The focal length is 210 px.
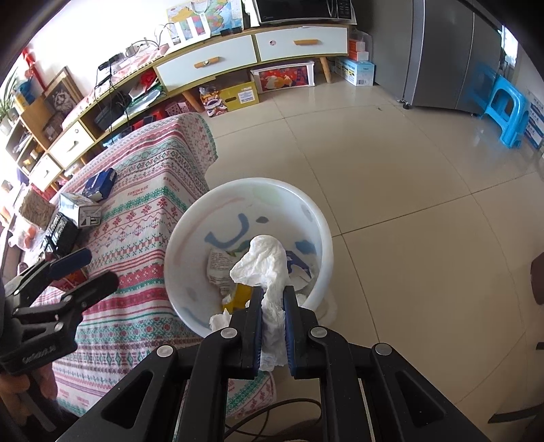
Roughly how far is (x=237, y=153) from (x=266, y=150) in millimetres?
112

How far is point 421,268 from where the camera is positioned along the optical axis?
447mm

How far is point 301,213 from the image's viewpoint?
0.238 m

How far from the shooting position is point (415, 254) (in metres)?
0.466

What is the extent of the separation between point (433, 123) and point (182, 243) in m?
1.158

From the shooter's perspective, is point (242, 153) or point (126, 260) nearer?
point (126, 260)

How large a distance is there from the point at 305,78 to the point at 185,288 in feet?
3.837

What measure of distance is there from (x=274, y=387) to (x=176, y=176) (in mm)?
395

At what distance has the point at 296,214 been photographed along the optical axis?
0.251m

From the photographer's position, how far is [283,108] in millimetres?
834

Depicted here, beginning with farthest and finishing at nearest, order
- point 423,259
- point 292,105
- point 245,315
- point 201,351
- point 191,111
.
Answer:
point 191,111 > point 292,105 > point 423,259 > point 245,315 > point 201,351

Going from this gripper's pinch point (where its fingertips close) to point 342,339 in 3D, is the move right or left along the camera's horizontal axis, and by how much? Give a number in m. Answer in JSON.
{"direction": "right", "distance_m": 0.026}

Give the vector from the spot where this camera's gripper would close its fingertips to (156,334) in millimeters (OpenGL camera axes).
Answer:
(-120, -60, -45)

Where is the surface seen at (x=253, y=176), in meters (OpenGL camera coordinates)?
(-0.066, 0.206, -0.662)

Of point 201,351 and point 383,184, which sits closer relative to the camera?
point 201,351

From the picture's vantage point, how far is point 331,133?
708 mm

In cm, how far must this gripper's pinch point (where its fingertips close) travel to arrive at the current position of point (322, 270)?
6.9

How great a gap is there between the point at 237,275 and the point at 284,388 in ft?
1.322

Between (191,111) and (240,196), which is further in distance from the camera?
(191,111)

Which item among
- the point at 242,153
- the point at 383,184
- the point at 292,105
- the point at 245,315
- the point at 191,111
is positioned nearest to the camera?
the point at 245,315

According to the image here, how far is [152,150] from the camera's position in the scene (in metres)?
0.321

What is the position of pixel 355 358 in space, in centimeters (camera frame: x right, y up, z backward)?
(3.2, -4.7, -6.8)

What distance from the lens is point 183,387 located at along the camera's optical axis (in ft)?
0.201

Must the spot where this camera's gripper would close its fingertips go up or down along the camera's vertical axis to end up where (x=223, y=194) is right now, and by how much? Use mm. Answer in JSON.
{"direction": "up", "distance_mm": 91}

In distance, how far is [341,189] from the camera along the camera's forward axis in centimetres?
58.8

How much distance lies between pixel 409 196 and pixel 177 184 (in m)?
0.624

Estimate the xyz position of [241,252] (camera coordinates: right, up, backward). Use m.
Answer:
(-0.056, -0.024, -0.365)
